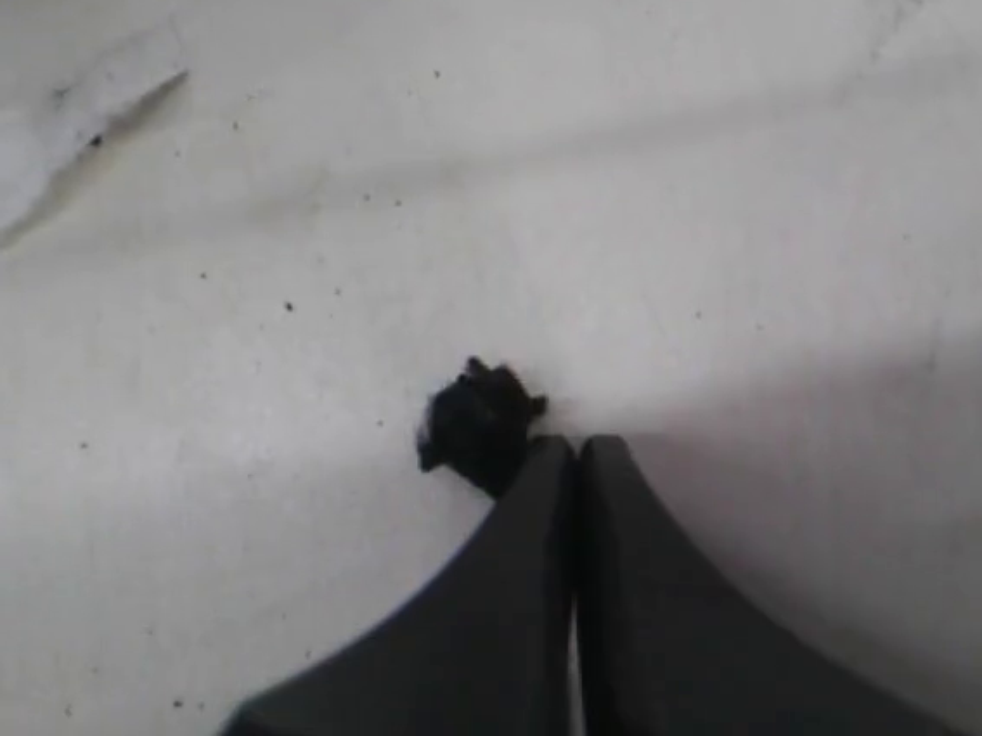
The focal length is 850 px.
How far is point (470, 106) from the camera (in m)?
0.143
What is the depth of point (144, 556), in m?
0.129
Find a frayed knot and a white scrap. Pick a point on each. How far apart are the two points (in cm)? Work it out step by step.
Frayed knot: at (477, 419), depth: about 12.4 cm
White scrap: at (70, 113), depth: about 14.2 cm
Difference across the image: about 8.4 cm
Depth difference = 14.2 - 12.4 = 1.8 cm
Distance = sqrt(difference across the image^2 + depth difference^2) = sqrt(8.4^2 + 1.8^2) = 8.6 cm
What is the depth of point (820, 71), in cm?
14.1
